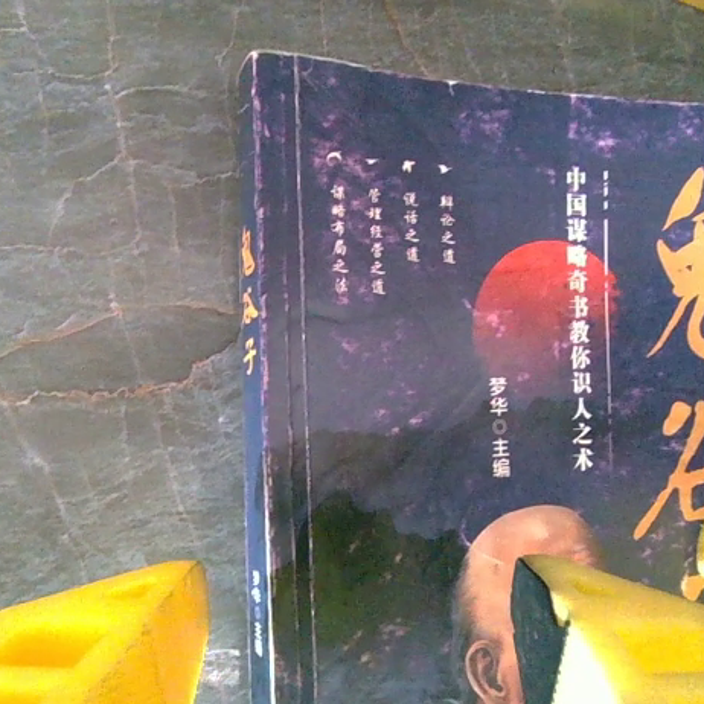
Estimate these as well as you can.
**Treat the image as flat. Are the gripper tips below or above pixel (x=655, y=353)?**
below

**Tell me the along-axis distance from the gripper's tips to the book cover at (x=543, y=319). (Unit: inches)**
2.1

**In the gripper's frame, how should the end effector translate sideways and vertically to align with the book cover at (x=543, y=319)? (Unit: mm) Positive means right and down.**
(40, -25)

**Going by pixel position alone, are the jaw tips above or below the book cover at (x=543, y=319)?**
below

